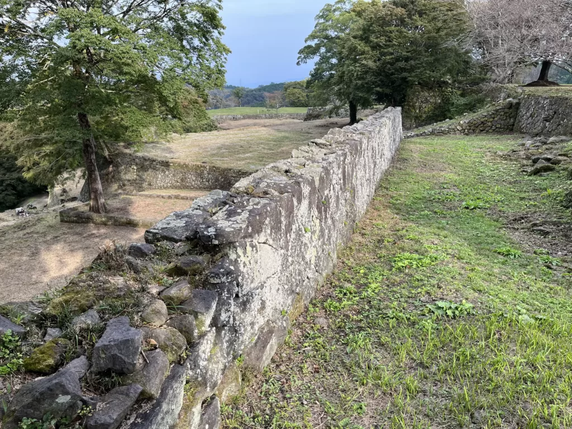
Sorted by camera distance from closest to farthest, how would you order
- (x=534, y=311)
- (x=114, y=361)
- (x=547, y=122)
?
1. (x=114, y=361)
2. (x=534, y=311)
3. (x=547, y=122)

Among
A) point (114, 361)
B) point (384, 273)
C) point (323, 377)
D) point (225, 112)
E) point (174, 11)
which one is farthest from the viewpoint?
point (225, 112)

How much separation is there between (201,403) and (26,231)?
1256cm

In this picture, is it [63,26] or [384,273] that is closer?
[384,273]

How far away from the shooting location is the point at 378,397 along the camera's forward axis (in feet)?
8.80

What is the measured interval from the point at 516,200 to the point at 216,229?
684 centimetres

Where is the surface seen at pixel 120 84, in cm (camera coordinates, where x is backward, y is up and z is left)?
(-1100, 396, 504)

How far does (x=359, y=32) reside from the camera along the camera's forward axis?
2052 centimetres

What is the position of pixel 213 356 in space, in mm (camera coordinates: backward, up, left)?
(-2387, -938, 479)

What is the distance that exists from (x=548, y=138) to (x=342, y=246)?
12.2 metres

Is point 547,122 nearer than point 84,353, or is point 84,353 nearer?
point 84,353

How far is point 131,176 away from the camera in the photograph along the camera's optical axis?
54.6 feet

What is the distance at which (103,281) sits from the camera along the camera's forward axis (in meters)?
2.21

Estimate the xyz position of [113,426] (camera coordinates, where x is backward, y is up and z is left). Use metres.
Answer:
(-1.54, -0.90, 0.74)

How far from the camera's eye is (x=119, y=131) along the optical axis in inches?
485

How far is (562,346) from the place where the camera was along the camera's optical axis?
2963 millimetres

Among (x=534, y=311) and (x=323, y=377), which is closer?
(x=323, y=377)

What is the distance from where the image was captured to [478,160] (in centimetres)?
1102

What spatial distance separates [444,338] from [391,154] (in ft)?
30.2

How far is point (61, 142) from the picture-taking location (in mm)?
12023

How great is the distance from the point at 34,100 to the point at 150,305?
9379 millimetres

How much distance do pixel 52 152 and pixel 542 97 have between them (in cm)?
2007

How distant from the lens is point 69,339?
1804 mm
